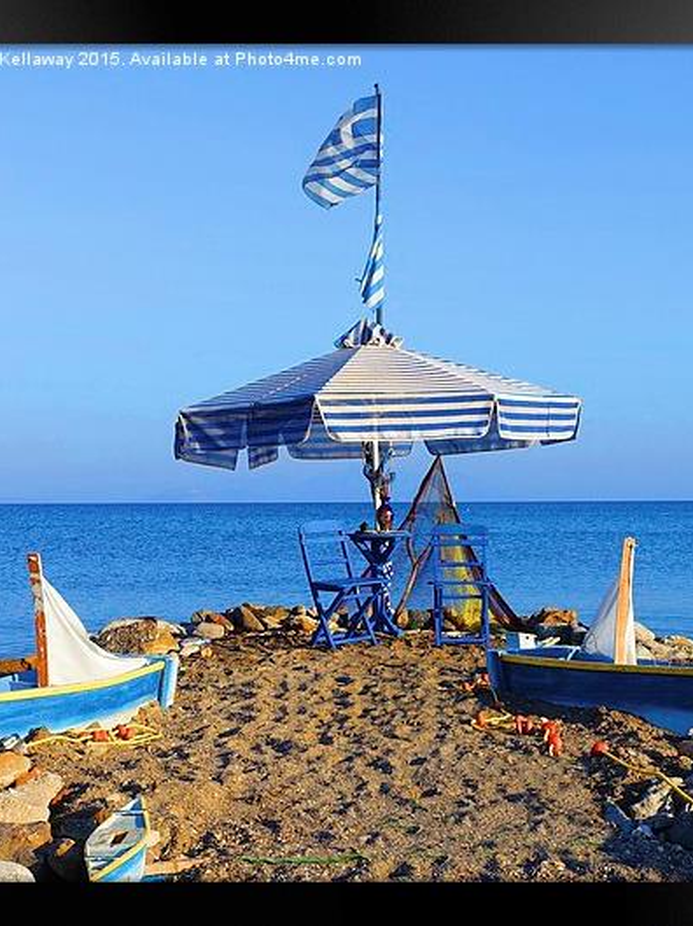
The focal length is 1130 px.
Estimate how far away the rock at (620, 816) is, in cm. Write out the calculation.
Edges: (603, 804), (632, 834)
Physical size ≈ 18.8 cm
Size in pixels = √((632 − 603)² + (834 − 804)²) = 42 px
Depth = focal length × physical size ÷ size in pixels = 1130 × 18.8 ÷ 42 = 505.8 cm
